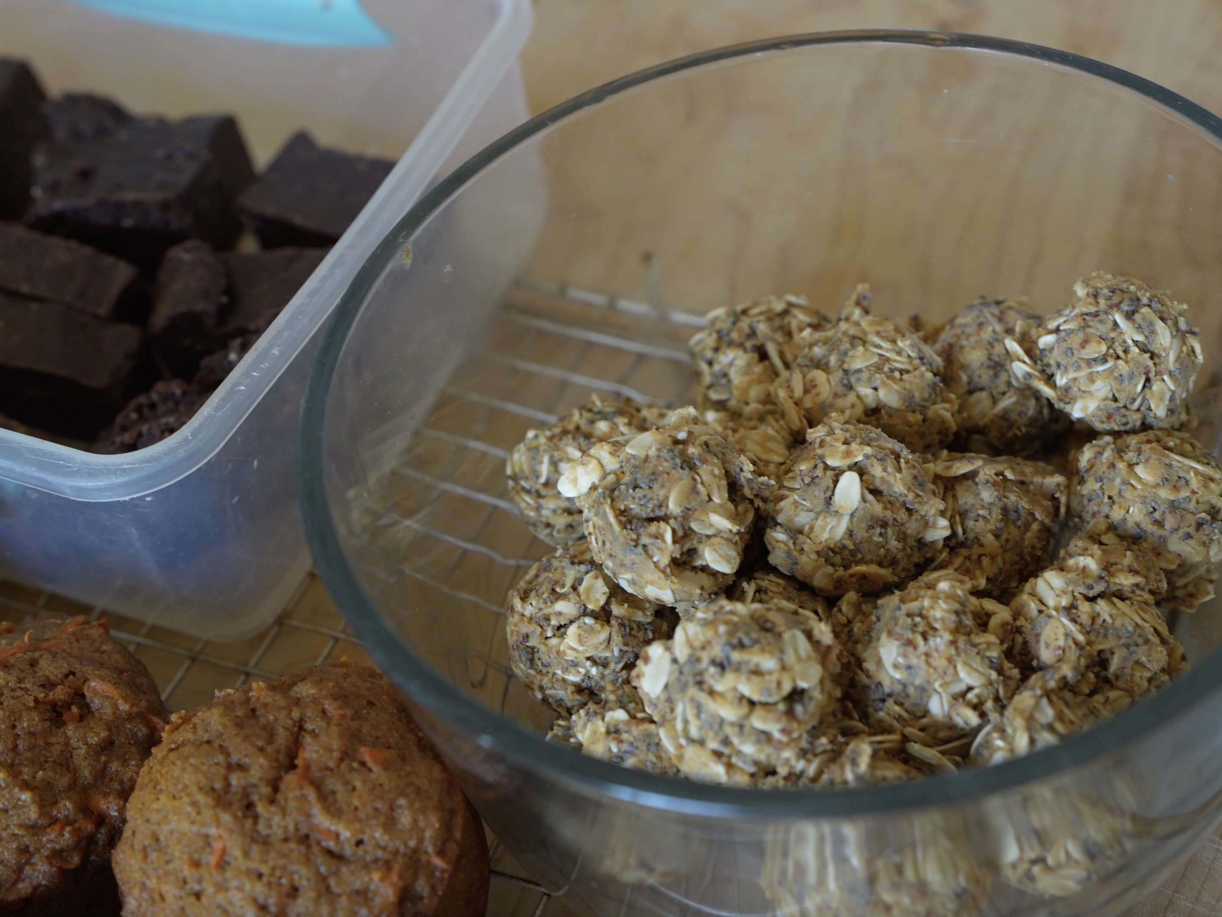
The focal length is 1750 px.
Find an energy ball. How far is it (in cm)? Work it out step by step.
Position in the image: (667, 510)
Edges: (571, 466), (748, 544)
Size in the image = √((748 − 571)² + (544 − 466)²) = 193 px
True size ≈ 4.0 cm
Distance from the camera = focal length × true size / size in the image = 1750 × 4.0 / 193 = 36.3 cm
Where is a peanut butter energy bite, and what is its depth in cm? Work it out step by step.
Position in the image: (744, 693)
Edges: (633, 675), (836, 709)
Size in the image = √((836 − 633)² + (709 − 675)²) = 206 px
True size ≈ 3.9 cm
Distance from the camera = focal length × true size / size in the image = 1750 × 3.9 / 206 = 33.1 cm
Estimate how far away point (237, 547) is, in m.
0.45
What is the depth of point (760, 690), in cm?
32.6
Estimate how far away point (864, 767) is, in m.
0.33
